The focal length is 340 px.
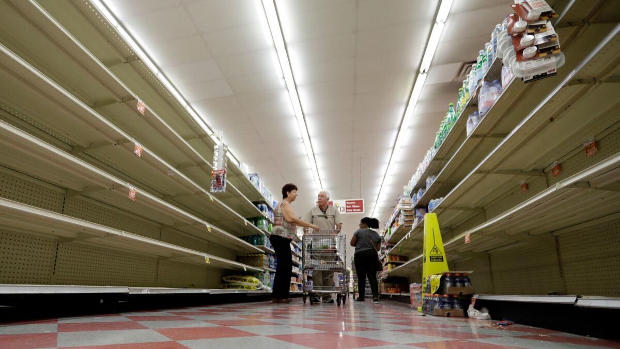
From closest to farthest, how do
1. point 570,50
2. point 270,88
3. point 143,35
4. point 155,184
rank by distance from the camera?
point 570,50 → point 155,184 → point 143,35 → point 270,88

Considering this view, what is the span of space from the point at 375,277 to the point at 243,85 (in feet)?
13.3

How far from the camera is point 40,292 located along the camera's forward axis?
1864mm

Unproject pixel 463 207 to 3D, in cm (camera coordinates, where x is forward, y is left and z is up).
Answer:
(400, -181, -38)

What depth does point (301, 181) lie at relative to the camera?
40.0 feet

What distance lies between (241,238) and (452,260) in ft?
12.7

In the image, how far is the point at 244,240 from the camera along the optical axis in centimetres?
668

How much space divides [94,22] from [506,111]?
3.06 meters

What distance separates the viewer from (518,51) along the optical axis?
1759 millimetres

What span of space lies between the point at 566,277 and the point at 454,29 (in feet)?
12.1

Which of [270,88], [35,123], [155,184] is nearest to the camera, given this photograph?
[35,123]

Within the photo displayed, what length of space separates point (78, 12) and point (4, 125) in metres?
1.15

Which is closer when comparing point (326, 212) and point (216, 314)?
point (216, 314)

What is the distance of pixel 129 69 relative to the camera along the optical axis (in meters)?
2.99

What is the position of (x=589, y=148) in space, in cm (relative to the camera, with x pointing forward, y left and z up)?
(227, -187, 18)

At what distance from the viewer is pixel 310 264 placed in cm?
490

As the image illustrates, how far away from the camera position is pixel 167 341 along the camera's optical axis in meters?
1.30

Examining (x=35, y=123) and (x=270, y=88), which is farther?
(x=270, y=88)

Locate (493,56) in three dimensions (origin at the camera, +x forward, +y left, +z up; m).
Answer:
(2.59, -1.39, 0.90)

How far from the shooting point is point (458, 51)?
17.5 ft

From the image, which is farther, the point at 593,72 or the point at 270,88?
the point at 270,88

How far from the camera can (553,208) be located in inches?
79.3

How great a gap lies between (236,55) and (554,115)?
457cm
